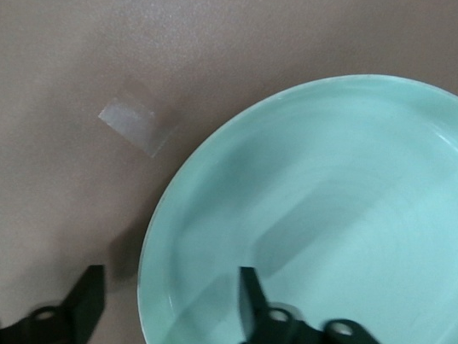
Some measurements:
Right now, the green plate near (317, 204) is 80 mm from the gripper tips.
